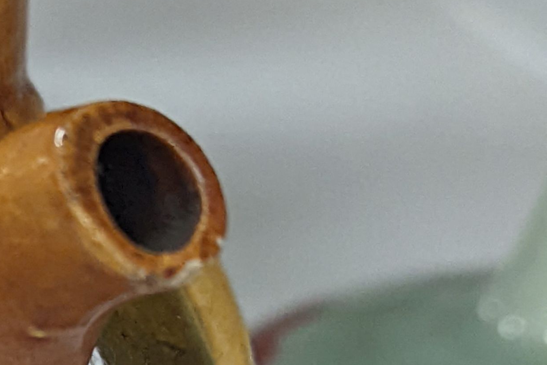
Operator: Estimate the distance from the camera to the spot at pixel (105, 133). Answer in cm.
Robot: Roughly 26.5 centimeters.
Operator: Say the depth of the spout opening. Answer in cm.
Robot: 27.2 centimeters, roughly.
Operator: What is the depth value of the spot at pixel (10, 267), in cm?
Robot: 27.2 centimeters or so.
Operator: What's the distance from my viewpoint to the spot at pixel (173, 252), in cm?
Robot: 26.7 centimeters, roughly.
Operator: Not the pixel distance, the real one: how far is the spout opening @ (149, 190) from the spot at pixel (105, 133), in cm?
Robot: About 0.9 centimeters apart.
